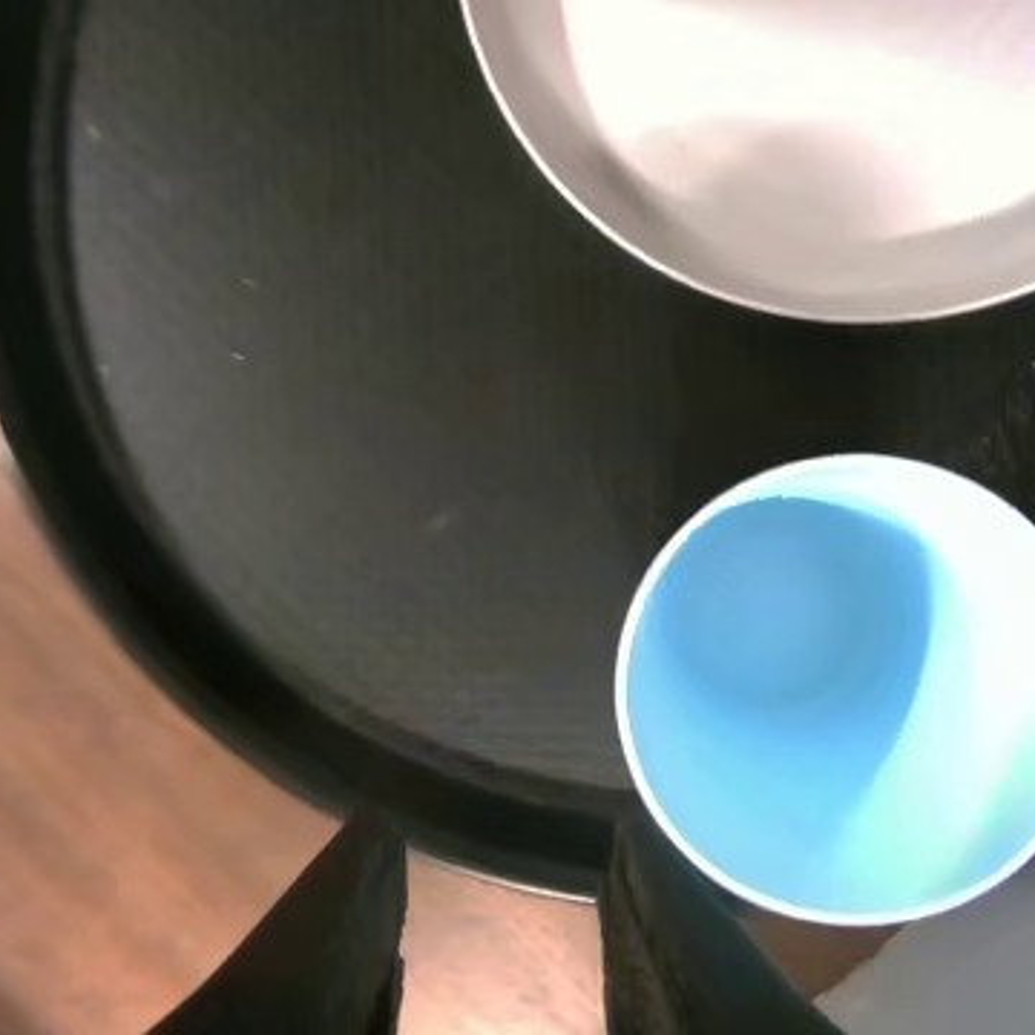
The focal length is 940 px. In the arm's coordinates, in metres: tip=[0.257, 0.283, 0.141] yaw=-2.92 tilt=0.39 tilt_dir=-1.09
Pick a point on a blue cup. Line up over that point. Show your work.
Blue cup: pixel (861, 674)
Spot straight below the gripper: (561, 621)
Error right in the picture ≈ 0.072 m
Error up in the picture ≈ -0.010 m
Picture right, in the arm's axes = (cos(yaw), sin(yaw)) = (cos(-2.92), sin(-2.92)) = (-0.976, -0.220)
Picture up, in the arm's axes = (-sin(yaw), cos(yaw)) = (0.220, -0.976)
Move = error right * picture right + error up * picture up = 0.072 * (-0.976, -0.220) + (-0.010) * (0.220, -0.976) = (-0.072, -0.006) m
New position = tip + move = (0.257, 0.283) + (-0.072, -0.006) = (0.185, 0.277) m
Distance to move = sqrt((-0.072)^2 + (-0.006)^2) = 0.072 m
Lined up before the move (within 0.02 m)? 0.072 >= 0.02, so no
